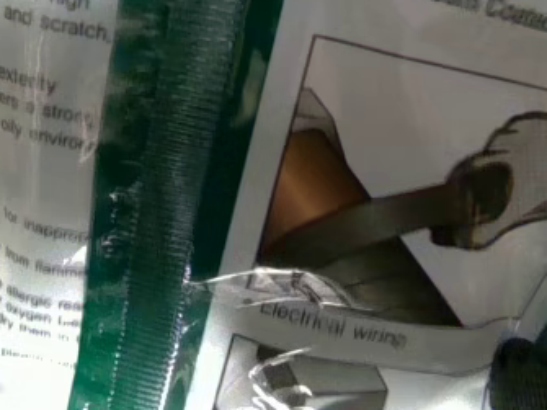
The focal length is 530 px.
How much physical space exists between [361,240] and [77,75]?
4.5cm

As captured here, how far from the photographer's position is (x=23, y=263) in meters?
0.07

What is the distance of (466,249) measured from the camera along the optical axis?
0.08 m

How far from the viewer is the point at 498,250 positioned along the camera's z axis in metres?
0.08

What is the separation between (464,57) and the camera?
0.07m

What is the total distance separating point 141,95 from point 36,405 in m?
0.06

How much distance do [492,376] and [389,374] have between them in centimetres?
2.0

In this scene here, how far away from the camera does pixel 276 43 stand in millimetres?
68

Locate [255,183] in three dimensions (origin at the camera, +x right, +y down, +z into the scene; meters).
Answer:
(-0.003, -0.003, 0.073)

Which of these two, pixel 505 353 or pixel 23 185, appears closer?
pixel 23 185

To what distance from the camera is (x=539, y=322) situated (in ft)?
0.30

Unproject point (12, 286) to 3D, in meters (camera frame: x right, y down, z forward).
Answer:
(-0.039, 0.012, 0.077)

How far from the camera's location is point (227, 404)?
0.09 meters

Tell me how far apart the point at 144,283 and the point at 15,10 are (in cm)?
4.1

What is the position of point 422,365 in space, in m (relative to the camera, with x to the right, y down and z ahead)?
(0.023, 0.025, 0.087)

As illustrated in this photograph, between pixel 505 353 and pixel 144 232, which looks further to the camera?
pixel 505 353

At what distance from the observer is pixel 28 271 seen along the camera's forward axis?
7.6 cm

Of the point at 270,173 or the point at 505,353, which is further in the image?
the point at 505,353

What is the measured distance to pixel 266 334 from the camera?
8.1cm

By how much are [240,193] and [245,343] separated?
0.078ft

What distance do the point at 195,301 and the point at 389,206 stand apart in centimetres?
3.1
